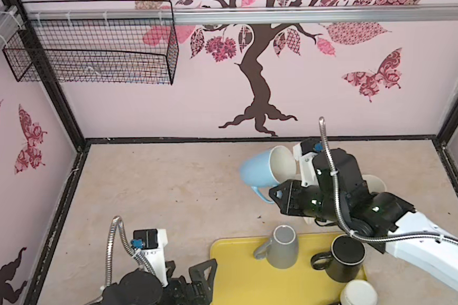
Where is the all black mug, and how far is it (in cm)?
(344, 262), 85.7 cm
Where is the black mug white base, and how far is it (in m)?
(358, 302), 0.792 m
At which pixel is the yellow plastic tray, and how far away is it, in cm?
(254, 300), 91.3 cm
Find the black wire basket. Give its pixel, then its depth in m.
(83, 37), 0.961 m
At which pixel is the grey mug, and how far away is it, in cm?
(280, 250), 92.5 cm
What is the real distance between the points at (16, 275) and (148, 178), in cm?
41.4
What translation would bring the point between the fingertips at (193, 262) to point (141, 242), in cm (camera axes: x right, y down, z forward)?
-6.4, -5.7, -11.1
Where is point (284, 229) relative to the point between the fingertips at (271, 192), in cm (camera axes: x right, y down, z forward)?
3.7, 9.2, 10.8
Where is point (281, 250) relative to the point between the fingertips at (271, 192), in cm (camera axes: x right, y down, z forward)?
3.2, 14.6, 13.1
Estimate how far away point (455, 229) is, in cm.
103.3
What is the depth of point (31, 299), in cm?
94.8
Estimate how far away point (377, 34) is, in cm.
102.8
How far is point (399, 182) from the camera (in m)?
1.135
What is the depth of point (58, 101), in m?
1.105
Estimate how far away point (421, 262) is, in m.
0.530
